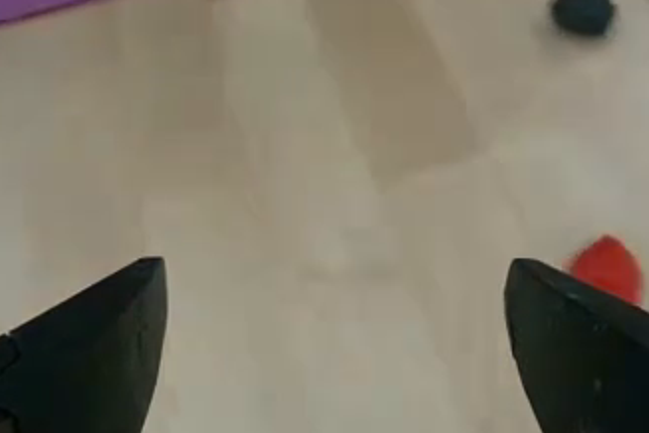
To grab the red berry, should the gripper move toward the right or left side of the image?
right
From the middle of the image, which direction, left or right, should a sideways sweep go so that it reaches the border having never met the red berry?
left
